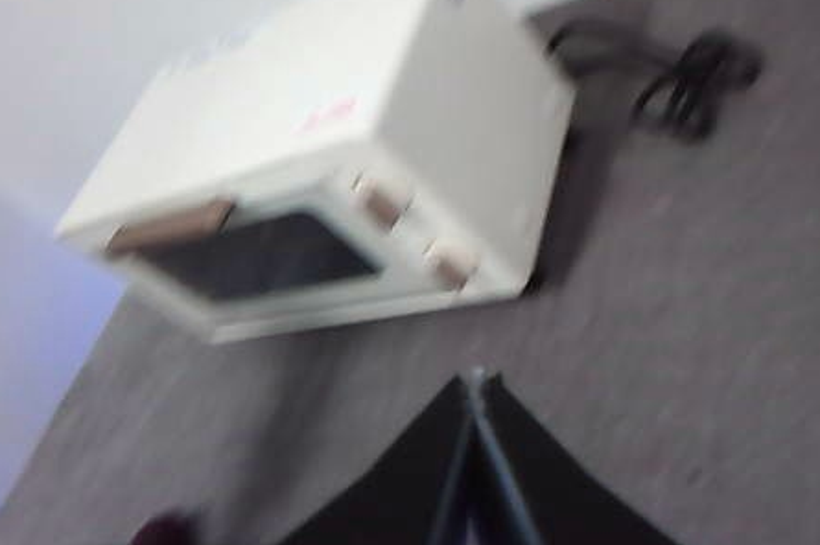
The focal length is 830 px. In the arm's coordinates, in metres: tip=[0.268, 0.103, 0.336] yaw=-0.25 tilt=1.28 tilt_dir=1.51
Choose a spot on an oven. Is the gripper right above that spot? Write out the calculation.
Oven: at (339, 146)
Going straight down, the gripper lands: below the picture
Offset right in the picture ≈ -0.162 m
Offset up in the picture ≈ 0.321 m
Picture right, in the arm's axes = (cos(yaw), sin(yaw)) = (cos(-0.25), sin(-0.25)) = (0.969, -0.247)
Picture up, in the arm's axes = (-sin(yaw), cos(yaw)) = (0.247, 0.969)
Move = offset right * picture right + offset up * picture up = -0.162 * (0.969, -0.247) + 0.321 * (0.247, 0.969) = (-0.078, 0.351) m
Target = tip + move = (0.268, 0.103) + (-0.078, 0.351) = (0.190, 0.454) m
Length of the move = sqrt((-0.078)^2 + 0.351^2) = 0.360 m
Lined up (within 0.02 m)? 0.360 >= 0.02, so no
